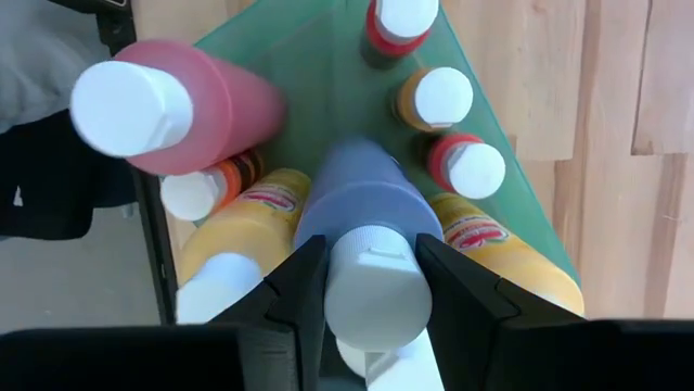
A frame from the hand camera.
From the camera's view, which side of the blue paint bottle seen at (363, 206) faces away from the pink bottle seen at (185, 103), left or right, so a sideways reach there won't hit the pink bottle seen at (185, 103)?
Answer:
right
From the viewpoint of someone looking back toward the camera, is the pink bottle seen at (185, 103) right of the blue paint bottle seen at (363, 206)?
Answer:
yes
